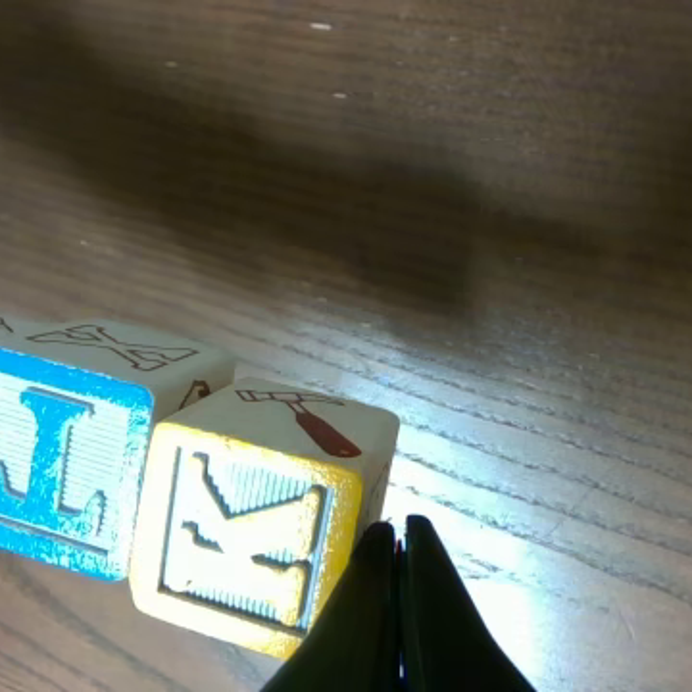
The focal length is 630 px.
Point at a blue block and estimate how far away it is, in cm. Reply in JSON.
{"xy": [52, 420], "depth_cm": 8.9}
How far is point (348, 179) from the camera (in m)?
0.156
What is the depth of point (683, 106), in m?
0.133
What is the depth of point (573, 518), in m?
0.153
